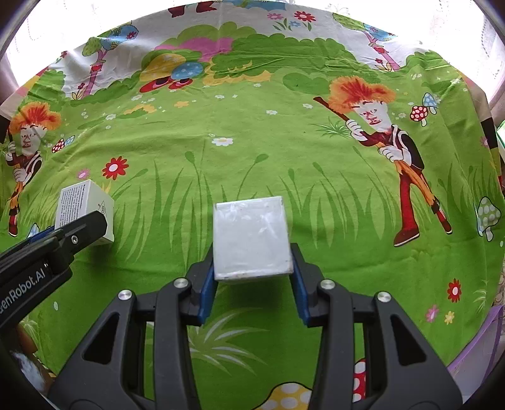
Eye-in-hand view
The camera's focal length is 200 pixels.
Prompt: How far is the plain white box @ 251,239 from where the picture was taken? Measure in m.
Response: about 0.097 m

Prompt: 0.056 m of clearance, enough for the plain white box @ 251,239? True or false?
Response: true

